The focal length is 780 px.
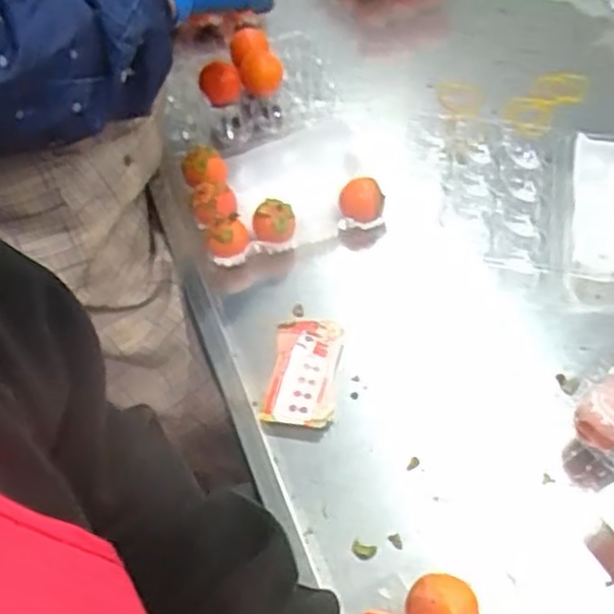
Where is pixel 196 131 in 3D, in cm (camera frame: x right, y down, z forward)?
(-11.9, -19.0, 85.6)

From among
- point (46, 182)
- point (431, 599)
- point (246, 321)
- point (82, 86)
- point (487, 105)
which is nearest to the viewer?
point (431, 599)

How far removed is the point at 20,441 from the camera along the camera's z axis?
0.276 metres

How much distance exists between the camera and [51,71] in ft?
1.812

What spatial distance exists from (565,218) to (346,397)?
28.9 centimetres

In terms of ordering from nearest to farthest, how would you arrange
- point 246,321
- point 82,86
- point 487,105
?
point 82,86, point 246,321, point 487,105

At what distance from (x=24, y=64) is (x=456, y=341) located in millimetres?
409

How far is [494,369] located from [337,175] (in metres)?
0.263

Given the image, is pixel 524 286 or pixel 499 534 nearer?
pixel 499 534

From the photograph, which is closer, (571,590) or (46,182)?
(571,590)

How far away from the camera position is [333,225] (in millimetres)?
781

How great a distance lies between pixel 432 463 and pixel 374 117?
0.423 metres

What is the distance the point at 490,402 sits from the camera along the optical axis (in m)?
0.643

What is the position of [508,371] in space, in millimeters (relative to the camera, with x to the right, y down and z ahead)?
(173, 56, 657)

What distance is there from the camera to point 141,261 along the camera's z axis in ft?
2.519

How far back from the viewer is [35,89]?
1.782ft

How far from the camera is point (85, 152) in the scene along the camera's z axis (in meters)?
0.669

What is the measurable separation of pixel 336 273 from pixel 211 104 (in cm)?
25.8

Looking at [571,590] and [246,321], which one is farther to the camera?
[246,321]

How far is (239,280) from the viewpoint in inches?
29.98

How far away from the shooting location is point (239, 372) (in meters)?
0.671

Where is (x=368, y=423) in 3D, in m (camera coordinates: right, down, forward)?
(0.052, 0.098, 0.646)

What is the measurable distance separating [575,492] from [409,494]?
0.128 m
